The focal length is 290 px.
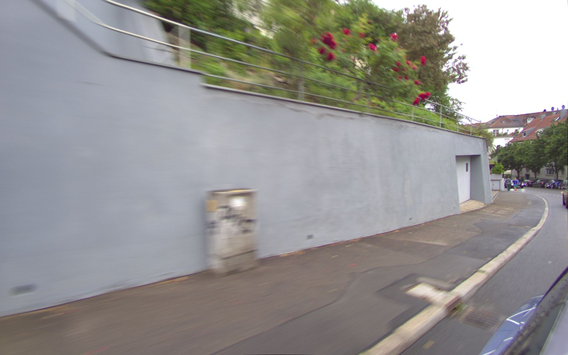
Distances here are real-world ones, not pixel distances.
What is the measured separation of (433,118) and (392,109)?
258 cm

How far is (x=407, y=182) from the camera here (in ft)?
26.5

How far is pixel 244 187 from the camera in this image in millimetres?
4494

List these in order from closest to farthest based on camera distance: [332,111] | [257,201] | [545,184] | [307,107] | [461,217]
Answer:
[257,201] → [307,107] → [332,111] → [461,217] → [545,184]

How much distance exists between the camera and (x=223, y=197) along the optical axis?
152 inches

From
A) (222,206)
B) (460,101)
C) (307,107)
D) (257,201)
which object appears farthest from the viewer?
(460,101)

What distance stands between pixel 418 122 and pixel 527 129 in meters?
86.5

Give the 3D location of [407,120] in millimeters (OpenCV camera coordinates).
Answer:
(3614, -1469, 8314)

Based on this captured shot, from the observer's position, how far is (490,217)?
33.9 ft

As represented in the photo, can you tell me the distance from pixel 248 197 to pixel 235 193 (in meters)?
0.22

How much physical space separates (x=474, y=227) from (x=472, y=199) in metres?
8.03

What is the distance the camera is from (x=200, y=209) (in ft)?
13.3

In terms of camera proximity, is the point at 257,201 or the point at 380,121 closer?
the point at 257,201

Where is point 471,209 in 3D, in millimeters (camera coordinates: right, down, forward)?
(8085, 1412, 12393)

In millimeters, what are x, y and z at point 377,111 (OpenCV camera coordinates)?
(2701, -1682, 8160)

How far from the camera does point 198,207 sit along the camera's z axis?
4.06 metres

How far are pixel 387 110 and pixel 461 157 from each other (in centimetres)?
748

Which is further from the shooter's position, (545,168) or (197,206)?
(545,168)

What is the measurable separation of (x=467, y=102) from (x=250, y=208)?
1663 cm

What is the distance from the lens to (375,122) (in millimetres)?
7168

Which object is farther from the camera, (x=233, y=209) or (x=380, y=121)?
(x=380, y=121)

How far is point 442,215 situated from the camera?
9.48m

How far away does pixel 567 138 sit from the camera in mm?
43530
